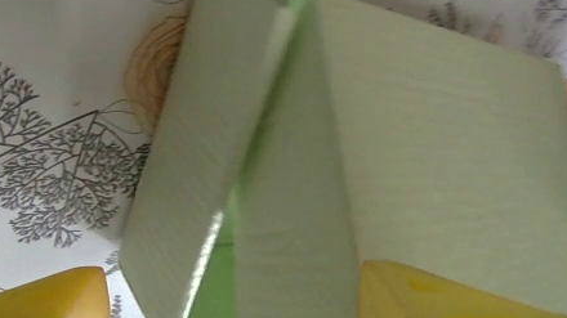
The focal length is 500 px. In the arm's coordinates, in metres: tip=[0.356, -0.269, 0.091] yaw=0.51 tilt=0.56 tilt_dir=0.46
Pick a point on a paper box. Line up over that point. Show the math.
Paper box: pixel (339, 133)
Spot straight below the gripper: (101, 128)
Error right in the picture: about 0.035 m
Error up in the picture: about 0.017 m
Picture right, in the arm's axes = (cos(yaw), sin(yaw)) = (cos(0.51), sin(0.51)) = (0.873, 0.488)
Picture up, in the arm's axes = (-sin(yaw), cos(yaw)) = (-0.488, 0.873)
Move = error right * picture right + error up * picture up = 0.035 * (0.873, 0.488) + 0.017 * (-0.488, 0.873) = (0.022, 0.032) m
Target = tip + move = (0.356, -0.269) + (0.022, 0.032) = (0.378, -0.237) m
Length of the move = sqrt(0.022^2 + 0.032^2) = 0.039 m
Lined up before the move (within 0.02 m)? 0.039 >= 0.02, so no
